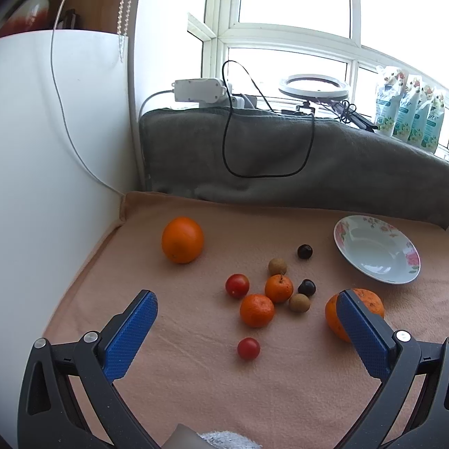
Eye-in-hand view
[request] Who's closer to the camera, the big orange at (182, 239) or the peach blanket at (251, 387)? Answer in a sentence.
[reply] Of the big orange at (182, 239) and the peach blanket at (251, 387), nearest the camera position is the peach blanket.
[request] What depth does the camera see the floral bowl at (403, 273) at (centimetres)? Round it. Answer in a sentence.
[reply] The range from the camera to the floral bowl at (403, 273) is 28 cm.
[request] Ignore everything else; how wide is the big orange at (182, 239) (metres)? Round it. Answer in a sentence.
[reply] To grasp the big orange at (182, 239), the gripper must open about 0.06 m.
